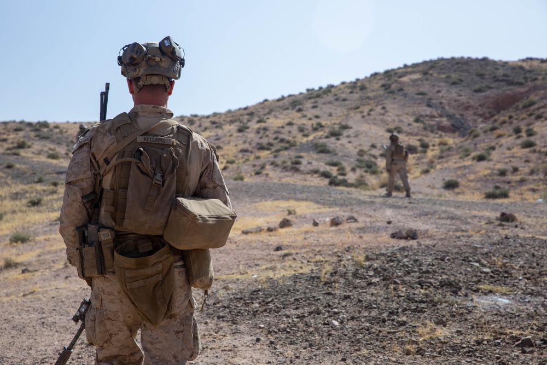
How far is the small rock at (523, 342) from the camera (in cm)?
385.4
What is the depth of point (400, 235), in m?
8.230
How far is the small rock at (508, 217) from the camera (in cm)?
1015.6
